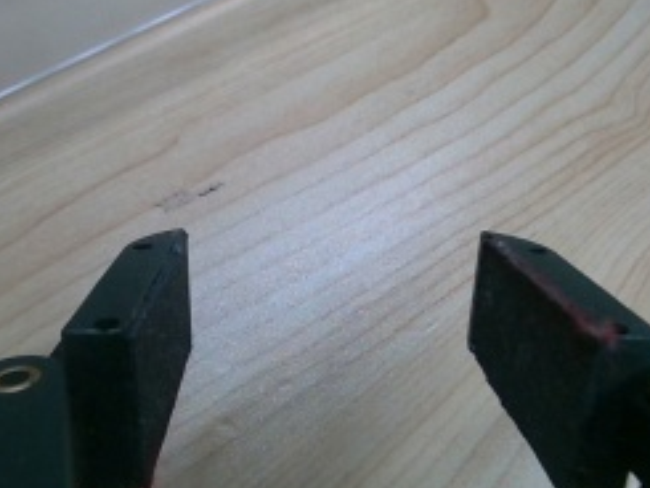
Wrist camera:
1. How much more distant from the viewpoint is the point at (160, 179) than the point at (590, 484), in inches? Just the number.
3.2
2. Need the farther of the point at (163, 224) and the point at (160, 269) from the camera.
point at (163, 224)
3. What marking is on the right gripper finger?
A reddish smear along its edge
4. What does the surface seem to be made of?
Light wood or wood laminate
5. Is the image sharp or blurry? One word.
Blurry
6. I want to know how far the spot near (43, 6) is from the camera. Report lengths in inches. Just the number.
6.0
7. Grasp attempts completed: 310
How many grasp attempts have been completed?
310 grasp attempts have been completed.
